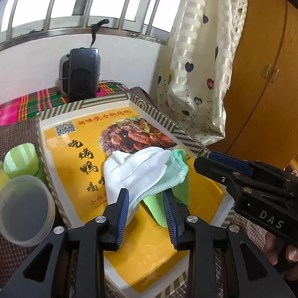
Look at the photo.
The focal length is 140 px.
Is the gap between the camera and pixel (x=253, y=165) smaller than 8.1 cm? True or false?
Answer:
false
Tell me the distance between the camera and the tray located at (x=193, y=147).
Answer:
25.3 cm
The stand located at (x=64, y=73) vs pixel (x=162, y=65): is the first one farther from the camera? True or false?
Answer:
false
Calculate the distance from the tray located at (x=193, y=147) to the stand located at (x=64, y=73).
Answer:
36.7 cm
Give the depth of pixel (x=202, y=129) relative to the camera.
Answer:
58.1 cm
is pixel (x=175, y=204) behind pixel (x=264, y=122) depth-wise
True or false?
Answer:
false
